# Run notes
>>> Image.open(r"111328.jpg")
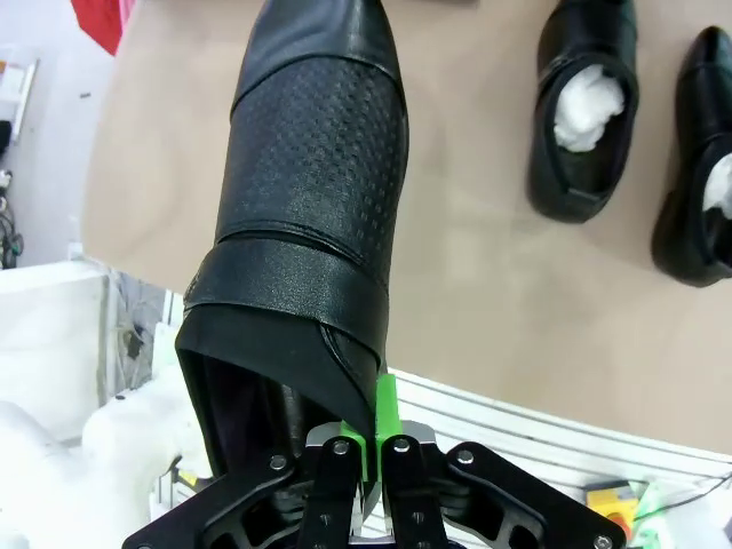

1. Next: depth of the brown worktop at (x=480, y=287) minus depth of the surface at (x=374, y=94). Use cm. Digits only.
24
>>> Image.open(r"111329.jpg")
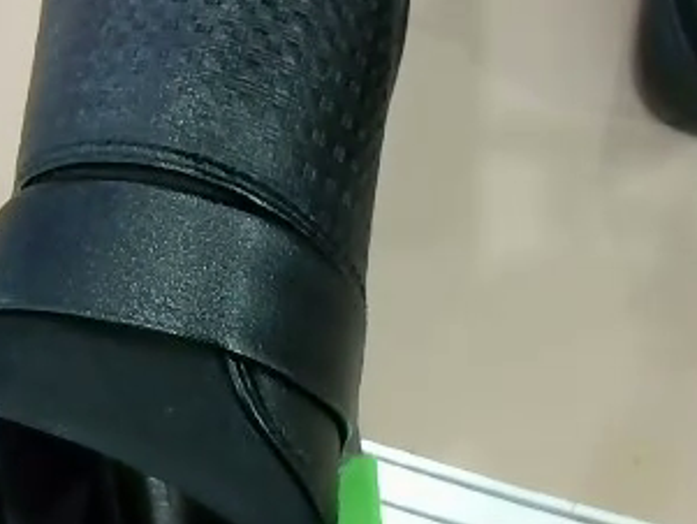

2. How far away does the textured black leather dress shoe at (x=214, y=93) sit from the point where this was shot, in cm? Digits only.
12
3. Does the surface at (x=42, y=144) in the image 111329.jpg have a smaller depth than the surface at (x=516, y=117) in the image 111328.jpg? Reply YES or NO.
YES
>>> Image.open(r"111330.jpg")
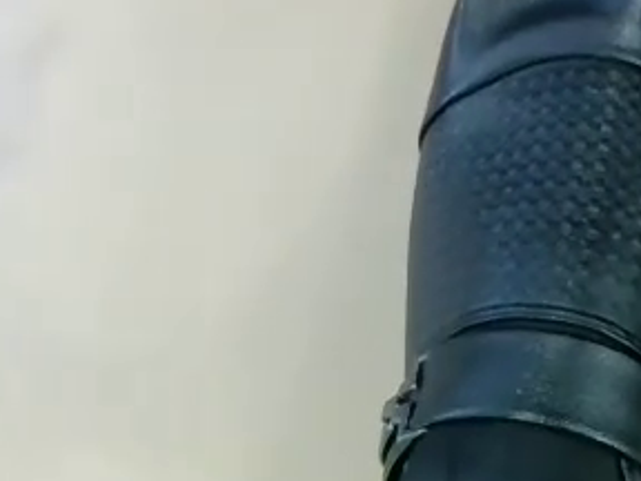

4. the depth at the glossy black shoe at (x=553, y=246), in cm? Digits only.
19
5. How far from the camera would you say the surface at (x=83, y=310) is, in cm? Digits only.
33
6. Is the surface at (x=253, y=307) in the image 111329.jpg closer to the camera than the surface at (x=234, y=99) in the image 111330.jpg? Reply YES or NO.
YES
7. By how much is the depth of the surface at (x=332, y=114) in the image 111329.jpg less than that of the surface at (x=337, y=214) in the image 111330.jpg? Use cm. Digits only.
15
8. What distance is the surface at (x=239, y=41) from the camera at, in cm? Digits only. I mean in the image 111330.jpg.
30
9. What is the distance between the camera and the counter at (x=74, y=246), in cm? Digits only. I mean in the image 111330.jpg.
33
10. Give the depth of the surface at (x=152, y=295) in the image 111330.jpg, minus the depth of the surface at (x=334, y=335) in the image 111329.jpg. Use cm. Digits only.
19
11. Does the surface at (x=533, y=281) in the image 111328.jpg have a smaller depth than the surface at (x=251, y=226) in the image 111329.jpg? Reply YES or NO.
NO
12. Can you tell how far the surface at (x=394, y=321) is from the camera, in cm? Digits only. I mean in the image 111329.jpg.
40
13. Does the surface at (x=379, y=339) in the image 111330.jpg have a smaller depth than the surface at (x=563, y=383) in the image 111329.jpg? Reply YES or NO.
YES
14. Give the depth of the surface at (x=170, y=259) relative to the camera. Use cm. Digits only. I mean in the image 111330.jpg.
31
